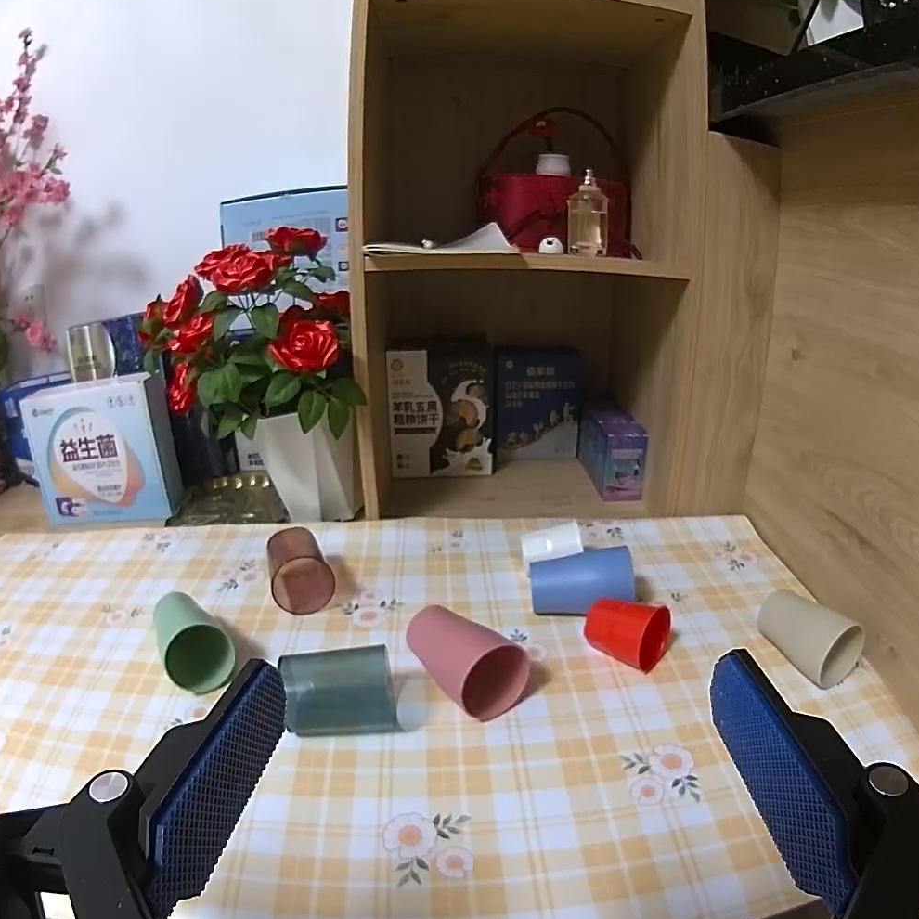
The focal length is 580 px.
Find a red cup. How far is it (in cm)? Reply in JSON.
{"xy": [633, 633], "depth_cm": 49.8}
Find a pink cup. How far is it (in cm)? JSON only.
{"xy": [468, 650], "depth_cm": 44.8}
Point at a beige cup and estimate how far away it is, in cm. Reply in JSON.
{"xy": [814, 637], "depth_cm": 47.1}
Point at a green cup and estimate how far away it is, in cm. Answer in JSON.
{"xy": [195, 650], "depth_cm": 49.0}
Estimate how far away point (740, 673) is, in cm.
9.9
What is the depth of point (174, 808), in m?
0.07
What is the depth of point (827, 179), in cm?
50.2
